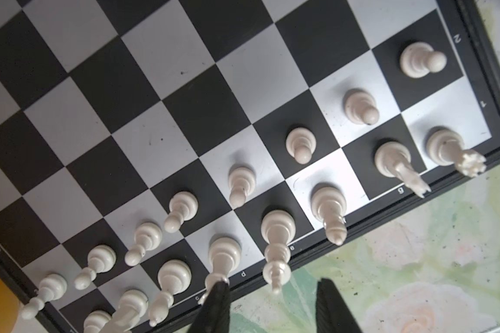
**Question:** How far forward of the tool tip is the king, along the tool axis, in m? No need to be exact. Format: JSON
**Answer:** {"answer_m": 0.06}

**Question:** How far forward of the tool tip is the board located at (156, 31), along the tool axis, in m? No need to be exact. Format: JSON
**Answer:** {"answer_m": 0.10}

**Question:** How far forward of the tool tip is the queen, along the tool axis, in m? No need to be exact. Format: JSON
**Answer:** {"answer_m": 0.06}

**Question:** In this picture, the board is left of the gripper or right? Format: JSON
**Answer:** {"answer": "left"}

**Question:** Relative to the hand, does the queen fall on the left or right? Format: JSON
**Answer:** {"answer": "left"}

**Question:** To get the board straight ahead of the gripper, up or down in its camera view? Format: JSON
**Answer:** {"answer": "up"}

